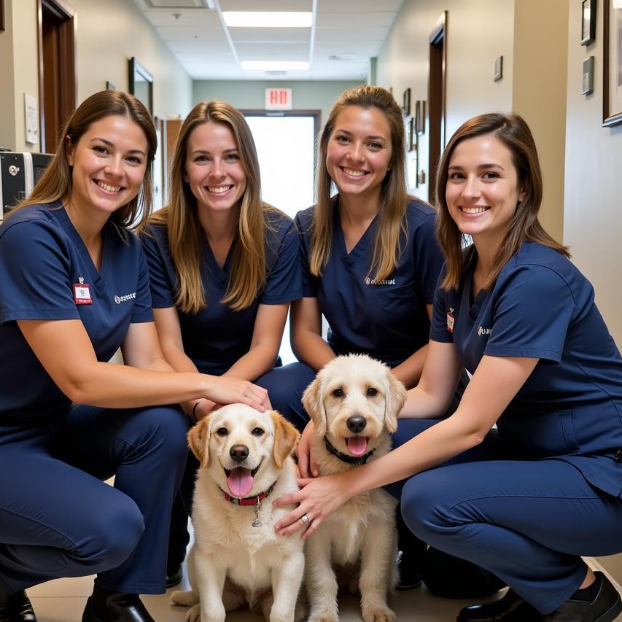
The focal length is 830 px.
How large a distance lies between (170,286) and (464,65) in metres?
3.14

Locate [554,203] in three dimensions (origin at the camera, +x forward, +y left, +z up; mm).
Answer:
(3699, -1076, 476)

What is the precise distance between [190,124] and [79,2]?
380cm

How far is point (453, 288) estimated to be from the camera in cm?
205

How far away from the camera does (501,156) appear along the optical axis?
1866mm

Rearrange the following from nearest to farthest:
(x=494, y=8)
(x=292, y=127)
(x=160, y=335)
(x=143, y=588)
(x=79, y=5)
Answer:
(x=143, y=588), (x=160, y=335), (x=494, y=8), (x=79, y=5), (x=292, y=127)

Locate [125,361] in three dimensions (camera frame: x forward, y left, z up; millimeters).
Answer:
(2182, 492, -133)

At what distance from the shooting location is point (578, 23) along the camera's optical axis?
8.49 feet

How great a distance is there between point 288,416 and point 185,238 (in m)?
0.58

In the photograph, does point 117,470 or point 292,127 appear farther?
point 292,127

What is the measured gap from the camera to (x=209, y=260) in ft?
7.80

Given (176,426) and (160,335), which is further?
(160,335)

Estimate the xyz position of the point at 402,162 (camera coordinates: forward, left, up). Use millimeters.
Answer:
(2417, -265, 428)

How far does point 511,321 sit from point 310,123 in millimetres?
11642

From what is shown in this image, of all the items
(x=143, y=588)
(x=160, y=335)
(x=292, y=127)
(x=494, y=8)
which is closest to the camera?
(x=143, y=588)

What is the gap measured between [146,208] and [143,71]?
20.2 ft

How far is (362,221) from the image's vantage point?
8.10ft

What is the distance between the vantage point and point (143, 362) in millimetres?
2138

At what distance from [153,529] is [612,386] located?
1058mm

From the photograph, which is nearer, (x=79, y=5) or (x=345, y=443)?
(x=345, y=443)

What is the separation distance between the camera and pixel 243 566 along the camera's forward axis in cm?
185

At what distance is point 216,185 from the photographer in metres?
2.27

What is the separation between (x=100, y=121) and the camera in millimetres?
1929
